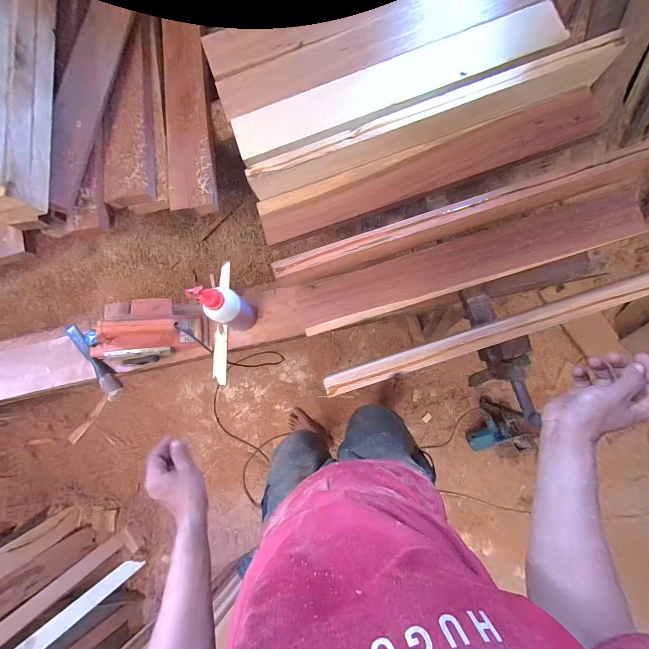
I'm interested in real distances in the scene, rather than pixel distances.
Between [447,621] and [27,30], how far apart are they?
3.736 feet

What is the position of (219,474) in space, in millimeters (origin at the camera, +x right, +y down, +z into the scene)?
(-498, 708, 1352)

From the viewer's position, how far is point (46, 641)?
1.022 metres

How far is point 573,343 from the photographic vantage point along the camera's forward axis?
4.198 feet

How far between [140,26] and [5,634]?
1.983 metres

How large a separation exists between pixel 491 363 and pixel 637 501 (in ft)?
4.918

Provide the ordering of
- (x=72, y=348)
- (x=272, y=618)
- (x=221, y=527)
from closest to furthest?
(x=272, y=618) < (x=72, y=348) < (x=221, y=527)

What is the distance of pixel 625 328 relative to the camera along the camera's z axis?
1.270m

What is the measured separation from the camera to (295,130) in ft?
2.261

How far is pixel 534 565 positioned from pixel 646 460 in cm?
157.1

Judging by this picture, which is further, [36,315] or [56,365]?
[36,315]

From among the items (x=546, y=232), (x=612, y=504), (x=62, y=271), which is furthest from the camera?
(x=612, y=504)

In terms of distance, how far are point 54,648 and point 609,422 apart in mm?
1826

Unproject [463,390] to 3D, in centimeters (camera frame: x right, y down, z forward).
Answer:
(64.3, 30.4, 132.4)

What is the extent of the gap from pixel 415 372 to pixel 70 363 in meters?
1.249

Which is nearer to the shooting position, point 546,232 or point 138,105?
point 546,232

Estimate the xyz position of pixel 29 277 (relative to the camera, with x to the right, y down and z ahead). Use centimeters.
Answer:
(-115.7, -18.4, 112.3)

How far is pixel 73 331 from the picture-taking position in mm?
743

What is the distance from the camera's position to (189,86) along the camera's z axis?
76.8 centimetres

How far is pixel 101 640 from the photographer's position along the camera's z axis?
1.145 m

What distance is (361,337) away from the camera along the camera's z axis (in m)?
1.396

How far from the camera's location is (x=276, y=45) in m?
0.692

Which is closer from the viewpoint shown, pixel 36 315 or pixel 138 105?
pixel 138 105
